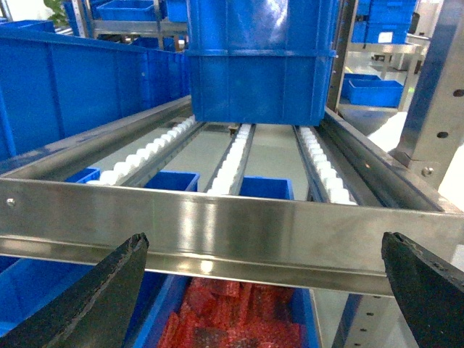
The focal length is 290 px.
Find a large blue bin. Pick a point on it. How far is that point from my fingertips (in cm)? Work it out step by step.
Where the fingertips would meet: pixel (262, 246), depth ≈ 10.1 cm
Large blue bin: pixel (258, 72), depth ≈ 67.2 cm
Forward = object depth - fingertip depth = 67.2 - 10.1 = 57.1 cm
Right of the fingertips ≈ 4.2 cm
Down from the fingertips ≈ -27.4 cm
Distance = sqrt(forward^2 + right^2 + down^2) = sqrt(57.1^2 + 4.2^2 + (-27.4)^2) = 63.5 cm
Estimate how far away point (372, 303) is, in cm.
50.7
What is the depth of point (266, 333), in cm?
66.4
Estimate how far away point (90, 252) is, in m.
0.31
